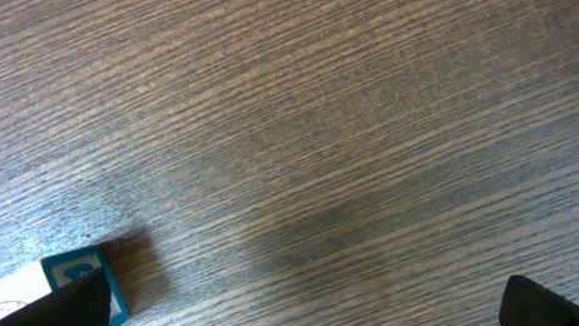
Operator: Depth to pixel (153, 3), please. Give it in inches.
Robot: 6.0 in
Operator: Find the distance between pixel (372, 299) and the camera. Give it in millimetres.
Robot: 139 mm
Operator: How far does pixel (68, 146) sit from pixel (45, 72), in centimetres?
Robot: 3.0 cm
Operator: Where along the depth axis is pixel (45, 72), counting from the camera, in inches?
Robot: 6.2 in
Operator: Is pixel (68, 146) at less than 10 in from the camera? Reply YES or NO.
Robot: YES
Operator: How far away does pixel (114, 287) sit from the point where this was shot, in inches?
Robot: 5.8 in
